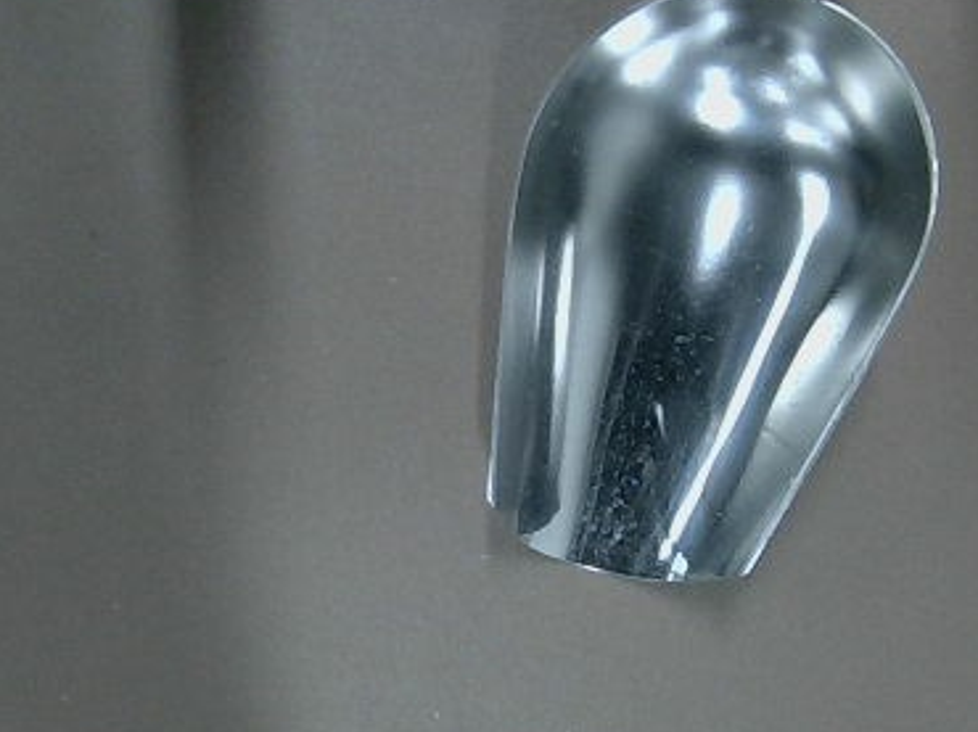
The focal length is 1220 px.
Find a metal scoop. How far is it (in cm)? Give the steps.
Pixel: (728, 183)
Opposite edges: (525, 166), (923, 237)
Size in pixels = √((923 − 525)² + (237 − 166)²) = 404 px
Real size ≈ 9.8 cm
Distance = focal length × real size / size in pixels = 1220 × 9.8 / 404 = 29.6 cm
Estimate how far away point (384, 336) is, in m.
0.320
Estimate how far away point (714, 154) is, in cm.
29.1
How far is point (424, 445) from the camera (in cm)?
32.3
